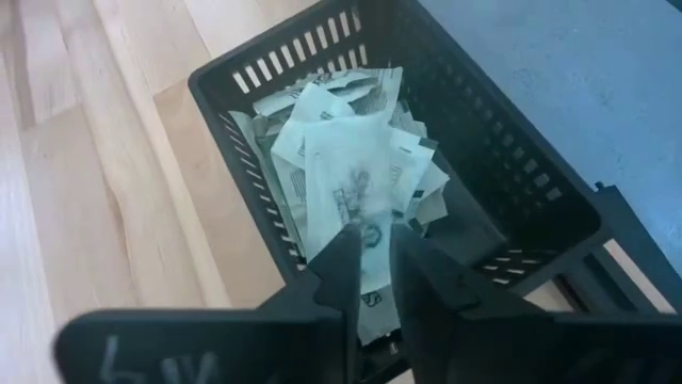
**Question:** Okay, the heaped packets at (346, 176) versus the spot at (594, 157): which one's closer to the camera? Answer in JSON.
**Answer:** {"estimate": "heaped packets at (346, 176)"}

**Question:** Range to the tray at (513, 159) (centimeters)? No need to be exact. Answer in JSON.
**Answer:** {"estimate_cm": 15}

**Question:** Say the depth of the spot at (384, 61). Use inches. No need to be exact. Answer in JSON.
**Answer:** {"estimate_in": 8}

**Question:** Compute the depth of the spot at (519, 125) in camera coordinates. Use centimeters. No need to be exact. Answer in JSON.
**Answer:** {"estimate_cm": 14}

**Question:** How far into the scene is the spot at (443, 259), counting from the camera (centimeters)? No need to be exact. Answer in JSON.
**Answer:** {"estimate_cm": 8}

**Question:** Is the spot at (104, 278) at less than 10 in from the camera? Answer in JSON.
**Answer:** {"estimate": true}

